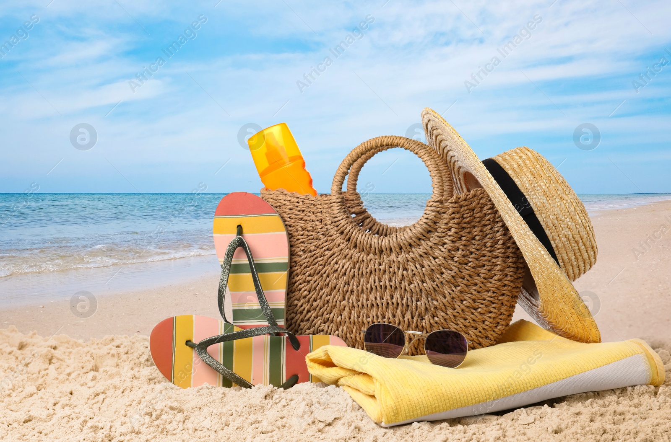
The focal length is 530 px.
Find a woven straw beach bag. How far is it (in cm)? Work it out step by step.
Location: (398, 259)
Edge pixels: (289, 243), (523, 275)
Apparent size = √((523 − 289)² + (275 − 243)²) = 236 px
Physical size ≈ 31.8 cm
Depth = focal length × physical size / apparent size = 530 × 31.8 / 236 = 71.4 cm
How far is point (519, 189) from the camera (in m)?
0.68
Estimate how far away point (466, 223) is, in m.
0.70
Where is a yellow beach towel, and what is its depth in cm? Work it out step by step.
Location: (484, 376)
Edge pixels: (312, 373), (661, 363)
Apparent size = √((661 − 312)² + (373 − 363)²) = 349 px
Physical size ≈ 39.2 cm
Depth = focal length × physical size / apparent size = 530 × 39.2 / 349 = 59.5 cm
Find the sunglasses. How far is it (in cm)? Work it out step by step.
Location: (433, 344)
Edge pixels: (364, 337), (468, 349)
Apparent size = √((468 − 364)² + (349 − 337)²) = 105 px
Physical size ≈ 13.3 cm
Depth = focal length × physical size / apparent size = 530 × 13.3 / 105 = 67.1 cm
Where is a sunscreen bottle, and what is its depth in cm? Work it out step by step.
Location: (280, 160)
Edge pixels: (260, 130), (313, 196)
Apparent size = √((313 − 260)² + (196 − 130)²) = 85 px
Physical size ≈ 12.8 cm
Depth = focal length × physical size / apparent size = 530 × 12.8 / 85 = 79.8 cm
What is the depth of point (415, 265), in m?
0.71
